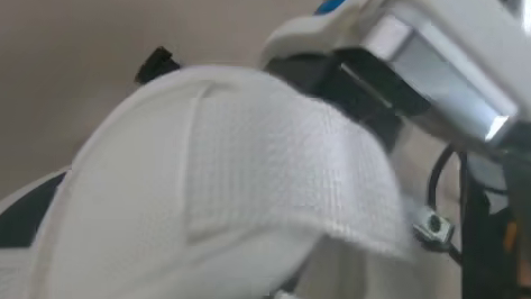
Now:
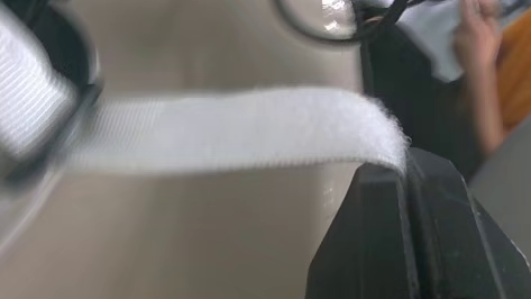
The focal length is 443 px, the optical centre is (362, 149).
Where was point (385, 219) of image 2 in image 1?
on the gripper
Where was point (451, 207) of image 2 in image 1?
on the gripper
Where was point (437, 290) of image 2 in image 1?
on the gripper
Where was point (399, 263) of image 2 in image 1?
on the gripper
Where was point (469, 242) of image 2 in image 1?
on the gripper
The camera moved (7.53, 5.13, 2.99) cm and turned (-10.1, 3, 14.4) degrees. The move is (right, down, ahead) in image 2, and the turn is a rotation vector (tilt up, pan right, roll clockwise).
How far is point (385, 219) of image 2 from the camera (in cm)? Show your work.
Match in image 1: it moves with the camera, so can't triangulate
Depth ≈ 6.6 cm
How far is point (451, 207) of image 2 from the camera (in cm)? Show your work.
Match in image 1: it moves with the camera, so can't triangulate
Depth ≈ 6.8 cm
